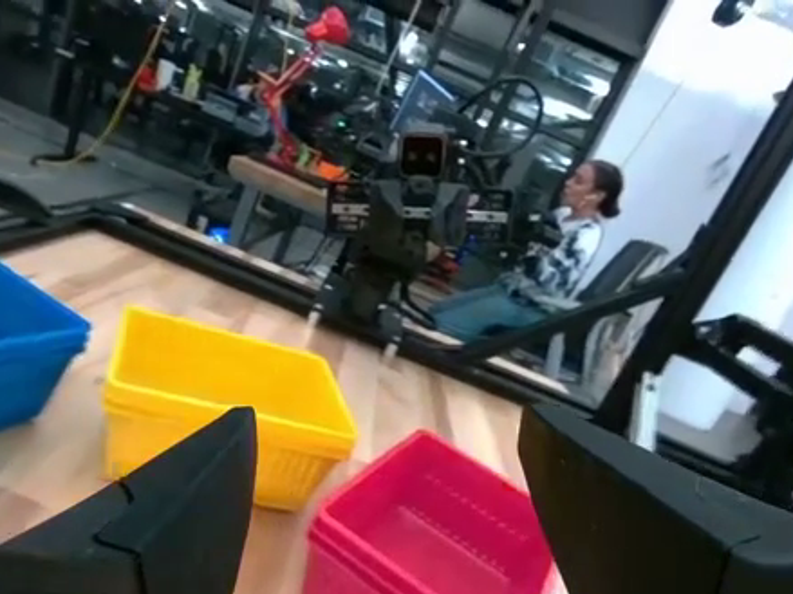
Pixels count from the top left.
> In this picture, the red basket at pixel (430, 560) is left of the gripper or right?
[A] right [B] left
A
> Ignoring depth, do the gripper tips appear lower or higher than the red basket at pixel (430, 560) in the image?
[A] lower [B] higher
B
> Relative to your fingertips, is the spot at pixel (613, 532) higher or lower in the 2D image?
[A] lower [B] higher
A
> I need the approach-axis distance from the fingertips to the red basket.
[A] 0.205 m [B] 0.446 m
A
